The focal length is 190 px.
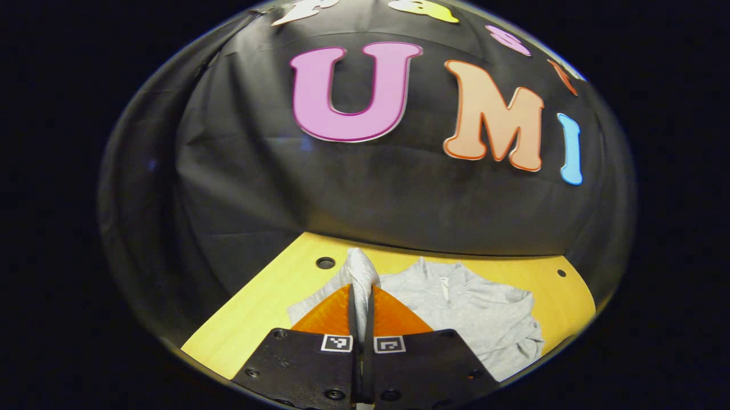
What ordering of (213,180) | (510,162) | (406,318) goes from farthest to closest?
(213,180) > (510,162) > (406,318)

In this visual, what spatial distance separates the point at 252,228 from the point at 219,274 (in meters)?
0.356

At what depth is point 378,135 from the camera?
374mm

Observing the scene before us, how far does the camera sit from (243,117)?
1.280ft

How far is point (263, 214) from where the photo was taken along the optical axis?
0.518m

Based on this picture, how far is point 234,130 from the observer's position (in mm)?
402

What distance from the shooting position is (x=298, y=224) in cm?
57.9

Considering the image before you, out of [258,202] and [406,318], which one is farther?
[258,202]

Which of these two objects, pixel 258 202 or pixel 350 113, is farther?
pixel 258 202

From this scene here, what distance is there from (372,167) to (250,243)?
0.491 metres

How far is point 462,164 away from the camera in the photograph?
37.7 cm

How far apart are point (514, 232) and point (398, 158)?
42.2cm

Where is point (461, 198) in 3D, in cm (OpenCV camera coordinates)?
(25.3, -2.8, 42.9)

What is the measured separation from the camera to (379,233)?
0.528m

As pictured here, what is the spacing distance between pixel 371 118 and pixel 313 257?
0.433m

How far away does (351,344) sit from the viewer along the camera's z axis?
5.7cm

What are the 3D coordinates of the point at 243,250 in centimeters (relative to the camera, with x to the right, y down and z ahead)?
(-43.1, 17.1, 52.9)

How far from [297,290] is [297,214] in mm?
285

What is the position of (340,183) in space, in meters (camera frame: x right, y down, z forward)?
(-0.063, -0.074, 0.472)

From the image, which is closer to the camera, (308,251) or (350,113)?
(350,113)

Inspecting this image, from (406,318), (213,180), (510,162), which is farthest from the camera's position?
(213,180)

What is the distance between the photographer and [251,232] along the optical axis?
51.8 cm

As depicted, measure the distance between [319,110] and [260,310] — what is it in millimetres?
534
